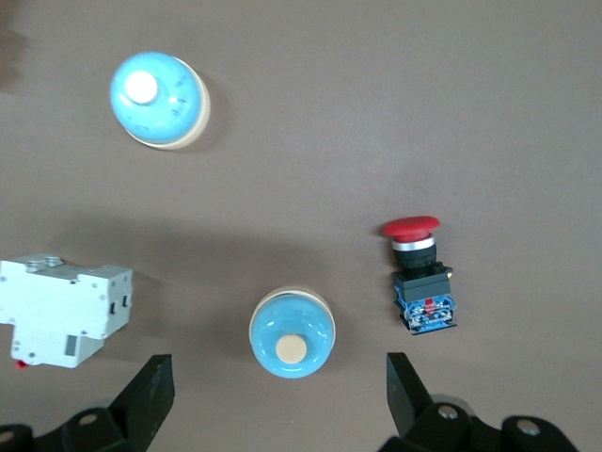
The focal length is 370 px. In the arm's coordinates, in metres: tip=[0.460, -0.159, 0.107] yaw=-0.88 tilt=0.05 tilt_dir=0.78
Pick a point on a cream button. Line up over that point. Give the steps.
Cream button: at (291, 339)
Going straight down, the gripper lands at: (286, 307)
Error right in the image ≈ 0.003 m
Error up in the image ≈ -0.018 m
Image right, in the arm's axes = (cos(yaw), sin(yaw)) = (cos(-0.88), sin(-0.88)) = (0.637, -0.771)
Image up, in the arm's axes = (-sin(yaw), cos(yaw)) = (0.771, 0.637)
Move = error right × image right + error up × image up = 0.003 × (0.637, -0.771) + (-0.018) × (0.771, 0.637) = (-0.012, -0.014) m
Target = tip + move = (0.460, -0.159) + (-0.012, -0.014) = (0.448, -0.173) m
Length of the move = √((-0.012)² + (-0.014)²) = 0.018 m
Lined up before moving (within 0.02 m)? 0.018 < 0.02, so yes
